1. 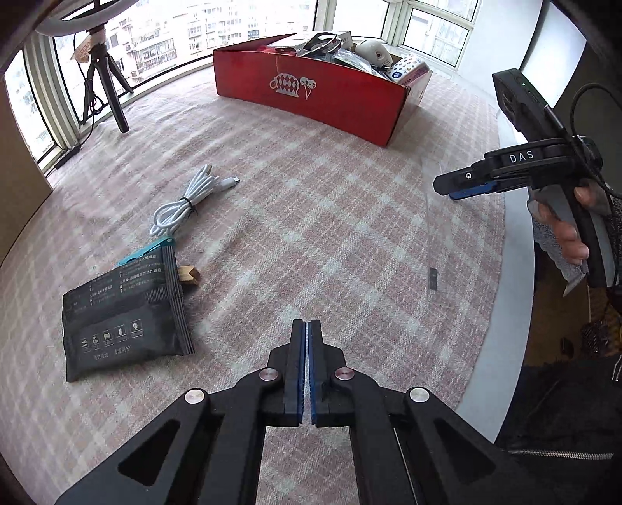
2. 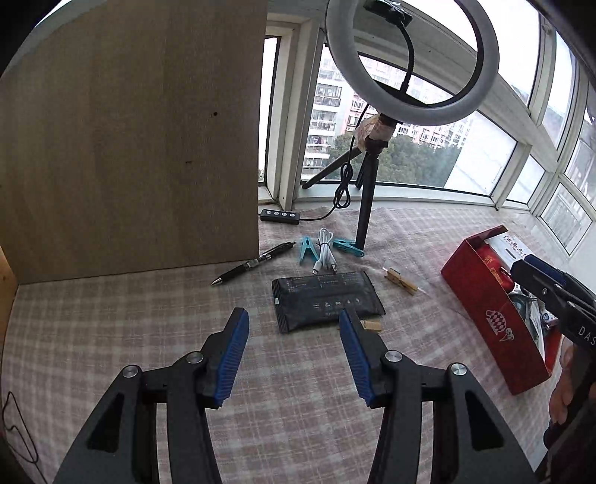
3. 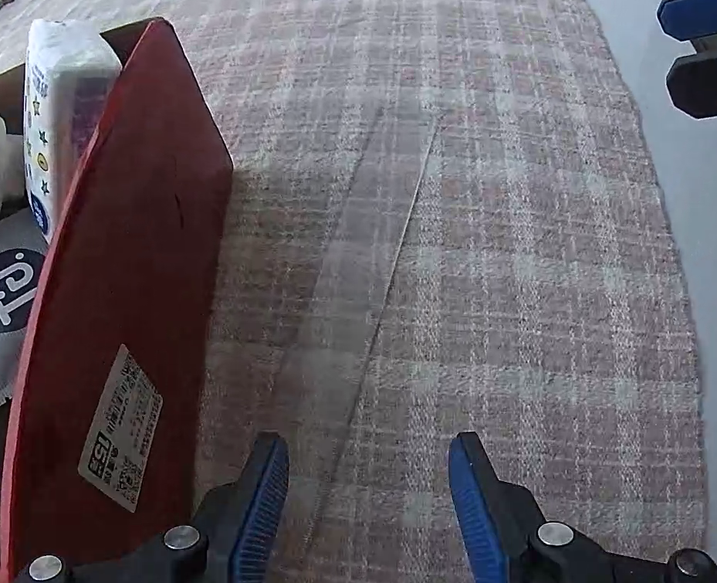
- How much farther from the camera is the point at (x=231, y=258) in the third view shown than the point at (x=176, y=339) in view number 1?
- 35 mm
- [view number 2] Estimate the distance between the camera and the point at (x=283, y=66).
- 255 mm
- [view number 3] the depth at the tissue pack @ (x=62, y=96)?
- 110 mm
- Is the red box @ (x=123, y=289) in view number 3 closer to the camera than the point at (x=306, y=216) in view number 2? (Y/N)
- Y
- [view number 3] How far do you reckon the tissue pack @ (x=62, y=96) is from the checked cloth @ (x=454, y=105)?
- 176 mm
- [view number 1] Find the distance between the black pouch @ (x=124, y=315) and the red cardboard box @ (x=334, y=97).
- 363 mm
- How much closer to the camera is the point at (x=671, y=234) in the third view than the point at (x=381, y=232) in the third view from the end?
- 65 mm
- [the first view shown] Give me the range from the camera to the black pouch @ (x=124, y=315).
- 152 mm
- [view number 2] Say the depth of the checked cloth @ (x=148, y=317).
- 248 mm
